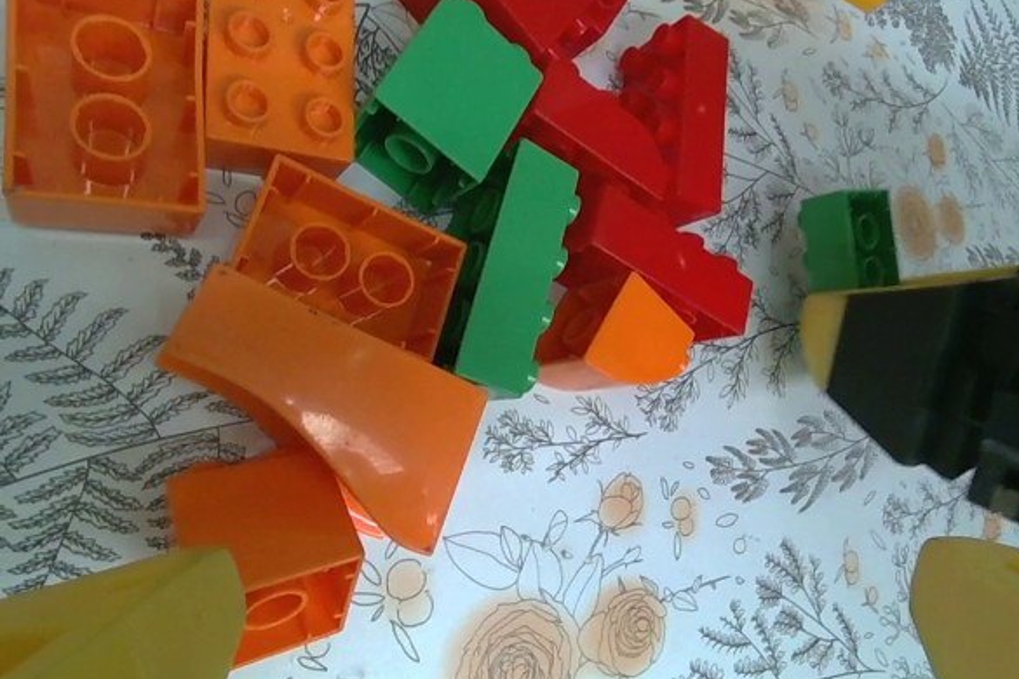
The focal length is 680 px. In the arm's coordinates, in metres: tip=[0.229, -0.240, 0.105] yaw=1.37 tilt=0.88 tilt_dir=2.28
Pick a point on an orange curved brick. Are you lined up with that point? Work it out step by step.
Orange curved brick: at (392, 420)
Going straight down, the gripper lands at: (406, 537)
Gap right in the image ~ -0.004 m
Gap up in the image ~ 0.025 m
Image right, in the arm's axes = (cos(yaw), sin(yaw)) = (cos(1.37), sin(1.37)) = (0.199, 0.980)
Image up, in the arm's axes = (-sin(yaw), cos(yaw)) = (-0.980, 0.199)
Move = gap right * image right + gap up * image up = -0.004 * (0.199, 0.980) + 0.025 * (-0.980, 0.199) = (-0.025, 0.001) m
Target = tip + move = (0.229, -0.240) + (-0.025, 0.001) = (0.204, -0.239) m
Distance to move = sqrt((-0.025)**2 + 0.001**2) = 0.025 m
Lined up (within 0.02 m)? 0.025 >= 0.02, so no
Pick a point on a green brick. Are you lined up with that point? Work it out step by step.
Green brick: at (845, 227)
Going straight down, the gripper lands at: (406, 537)
Gap right in the image ~ 0.168 m
Gap up in the image ~ 0.101 m
Image right, in the arm's axes = (cos(yaw), sin(yaw)) = (cos(1.37), sin(1.37)) = (0.199, 0.980)
Image up, in the arm's axes = (-sin(yaw), cos(yaw)) = (-0.980, 0.199)
Move = gap right * image right + gap up * image up = 0.168 * (0.199, 0.980) + 0.101 * (-0.980, 0.199) = (-0.066, 0.185) m
Target = tip + move = (0.229, -0.240) + (-0.066, 0.185) = (0.163, -0.055) m
Distance to move = sqrt((-0.066)**2 + 0.185**2) = 0.196 m
Lined up (within 0.02 m)? 0.196 >= 0.02, so no
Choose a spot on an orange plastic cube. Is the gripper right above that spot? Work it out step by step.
Orange plastic cube: at (101, 150)
Going straight down, the gripper lands at: (406, 537)
Gap right in the image ~ -0.061 m
Gap up in the image ~ 0.078 m
Image right, in the arm's axes = (cos(yaw), sin(yaw)) = (cos(1.37), sin(1.37)) = (0.199, 0.980)
Image up, in the arm's axes = (-sin(yaw), cos(yaw)) = (-0.980, 0.199)
Move = gap right * image right + gap up * image up = -0.061 * (0.199, 0.980) + 0.078 * (-0.980, 0.199) = (-0.089, -0.044) m
Target = tip + move = (0.229, -0.240) + (-0.089, -0.044) = (0.140, -0.284) m
Distance to move = sqrt((-0.089)**2 + (-0.044)**2) = 0.099 m
Lined up (within 0.02 m)? 0.099 >= 0.02, so no
